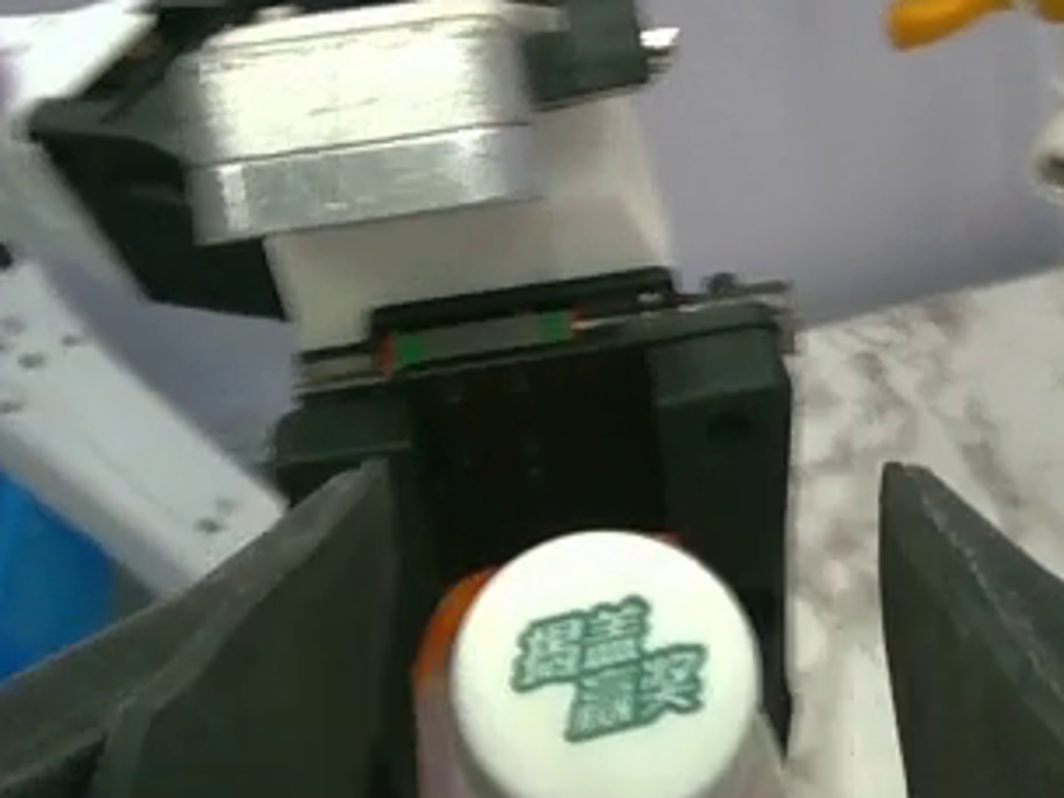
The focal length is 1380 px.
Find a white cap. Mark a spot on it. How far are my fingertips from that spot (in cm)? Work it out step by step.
Where the fingertips would meet: pixel (639, 498), depth ≈ 14.9 cm
White cap: pixel (607, 656), depth ≈ 13.4 cm
Forward = object depth - fingertip depth = 13.4 - 14.9 = -1.5 cm
Right of the fingertips ≈ -0.3 cm
Down from the fingertips ≈ 1.3 cm
Distance = √(forward² + right² + down²) = √((-1.5)² + (-0.3)² + 1.3²) = 2.0 cm
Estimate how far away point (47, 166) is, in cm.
32.5
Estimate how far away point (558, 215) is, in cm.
20.5
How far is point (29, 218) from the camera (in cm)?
35.2
